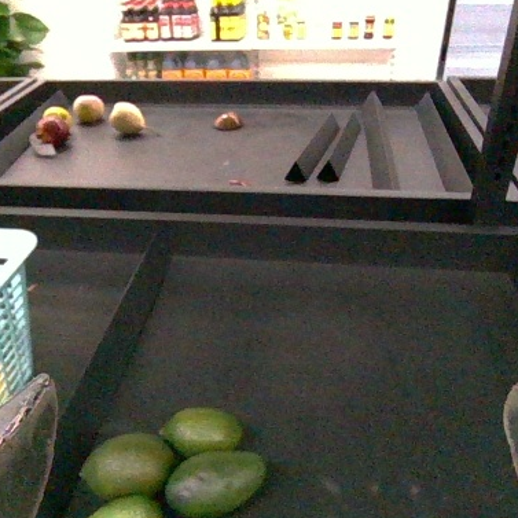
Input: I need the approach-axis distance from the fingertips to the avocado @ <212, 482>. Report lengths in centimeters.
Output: Estimated 27.1 centimetres.
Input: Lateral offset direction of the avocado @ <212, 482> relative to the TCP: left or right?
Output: Left!
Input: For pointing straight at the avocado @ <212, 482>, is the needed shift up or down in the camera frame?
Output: That's a move down.
